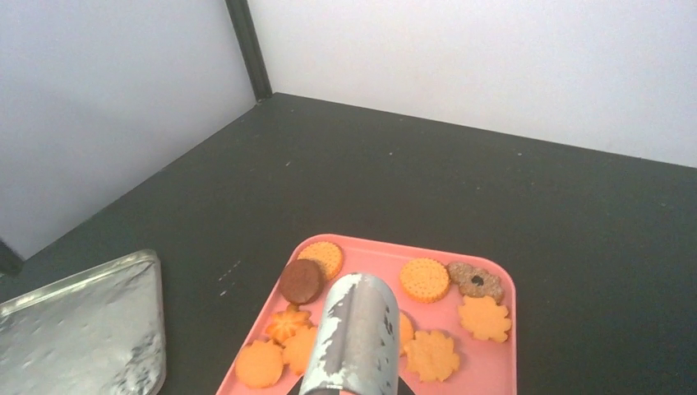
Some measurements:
**Question:** If an outpainting tool extended the scene outward past the dark brown cookie at (301, 281), away from the orange cookie at (424, 279), which border would grow, right or left?
**Answer:** left

**Question:** Would pushing the dark brown cookie at (301, 281) to the left, as seen from the camera, move it toward the orange cookie at (424, 279)?
**Answer:** no

